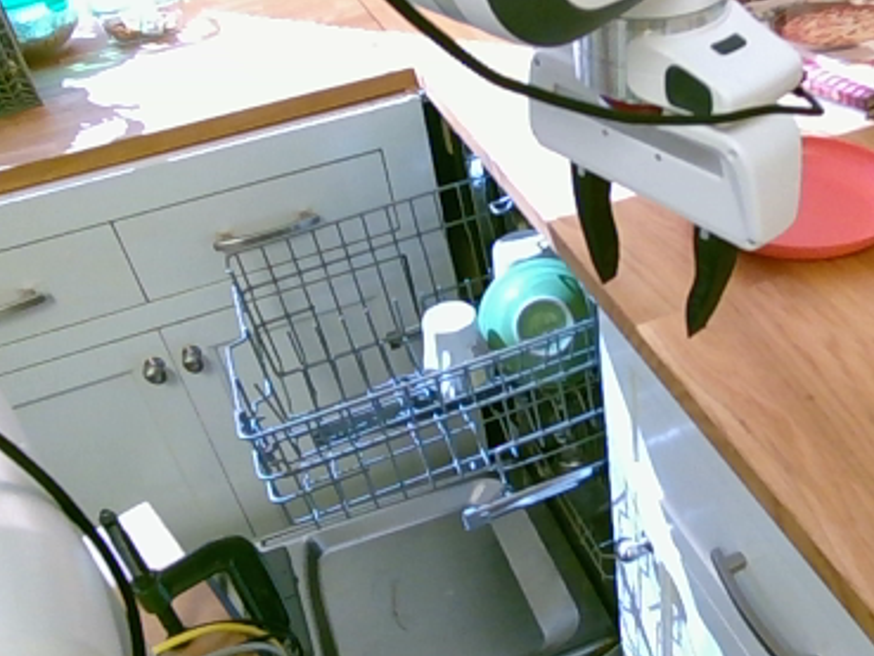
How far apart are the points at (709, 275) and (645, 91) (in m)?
0.132
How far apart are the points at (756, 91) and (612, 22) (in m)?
0.093
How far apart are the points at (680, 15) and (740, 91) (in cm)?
5.2
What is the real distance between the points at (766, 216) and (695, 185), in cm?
5.0
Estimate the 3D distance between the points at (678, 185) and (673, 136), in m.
0.030
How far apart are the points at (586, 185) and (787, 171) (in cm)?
16.4
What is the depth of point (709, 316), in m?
0.616
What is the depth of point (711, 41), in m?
0.491
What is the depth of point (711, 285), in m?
0.590
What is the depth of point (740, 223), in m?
0.524
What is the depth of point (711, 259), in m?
0.569
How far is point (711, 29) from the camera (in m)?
0.495
